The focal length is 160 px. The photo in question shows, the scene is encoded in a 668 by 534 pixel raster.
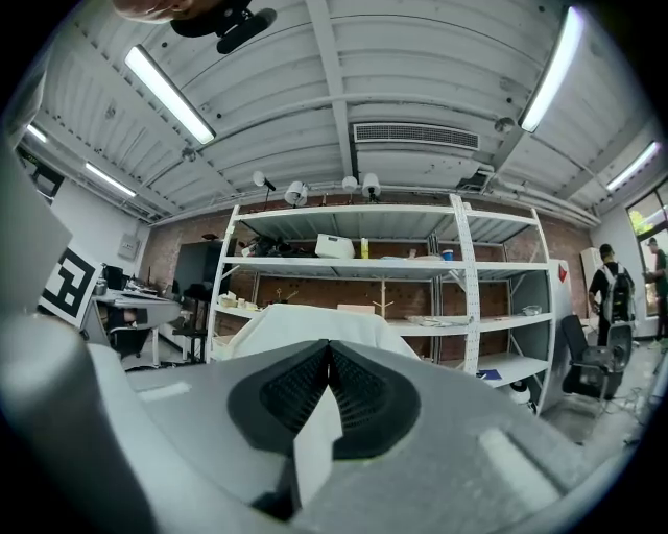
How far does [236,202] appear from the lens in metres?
2.156

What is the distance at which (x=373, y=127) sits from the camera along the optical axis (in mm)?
1125

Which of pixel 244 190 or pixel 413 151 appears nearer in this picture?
pixel 413 151

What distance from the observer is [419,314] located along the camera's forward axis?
1.411m

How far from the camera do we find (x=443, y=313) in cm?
135.2

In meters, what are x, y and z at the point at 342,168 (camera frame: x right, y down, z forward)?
(0.170, -1.270, 1.910)

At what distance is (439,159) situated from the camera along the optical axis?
3.968 feet

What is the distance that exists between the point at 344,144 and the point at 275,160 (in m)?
0.999

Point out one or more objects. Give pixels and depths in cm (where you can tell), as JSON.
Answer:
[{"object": "person", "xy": [607, 297]}, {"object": "garment", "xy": [304, 326], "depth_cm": 30.3}]

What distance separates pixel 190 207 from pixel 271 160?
256.7cm

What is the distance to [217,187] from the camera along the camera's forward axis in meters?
2.087

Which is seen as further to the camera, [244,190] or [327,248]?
[244,190]

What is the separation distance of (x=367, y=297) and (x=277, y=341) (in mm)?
1342

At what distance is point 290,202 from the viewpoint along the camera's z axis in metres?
1.433

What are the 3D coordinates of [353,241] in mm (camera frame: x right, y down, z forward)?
(252, -240, 1690)

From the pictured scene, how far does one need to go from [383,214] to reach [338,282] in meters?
0.820

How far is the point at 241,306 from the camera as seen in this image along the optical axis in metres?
1.170
